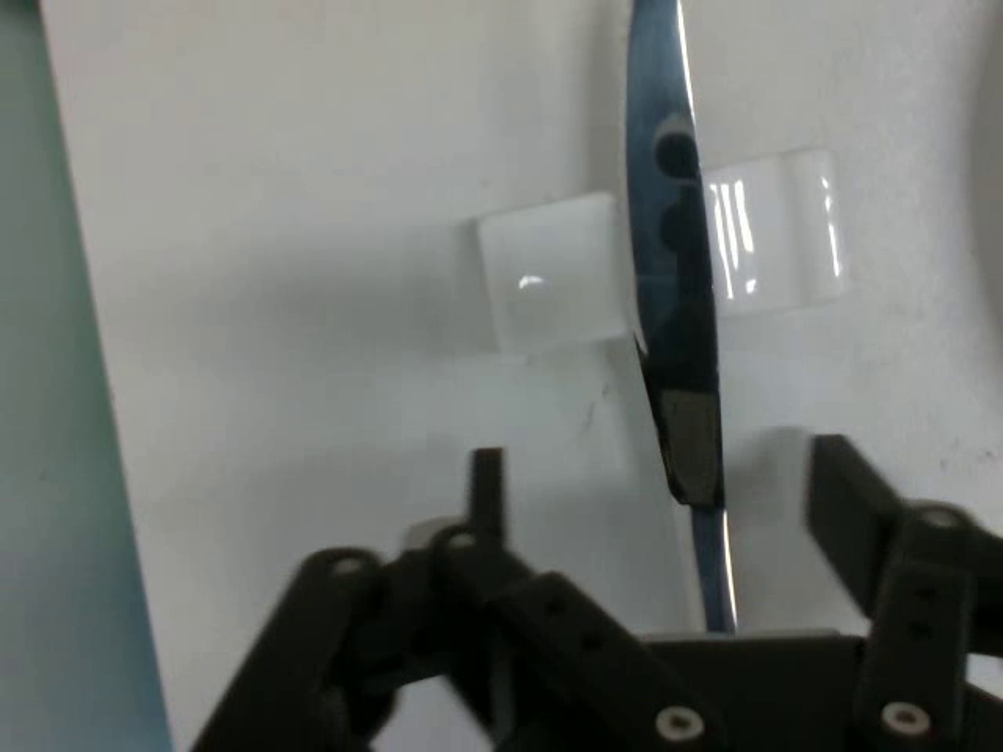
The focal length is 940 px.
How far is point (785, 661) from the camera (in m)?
0.112
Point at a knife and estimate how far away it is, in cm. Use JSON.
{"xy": [671, 267], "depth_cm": 19.6}
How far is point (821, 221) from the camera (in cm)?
19.0
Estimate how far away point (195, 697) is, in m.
0.253
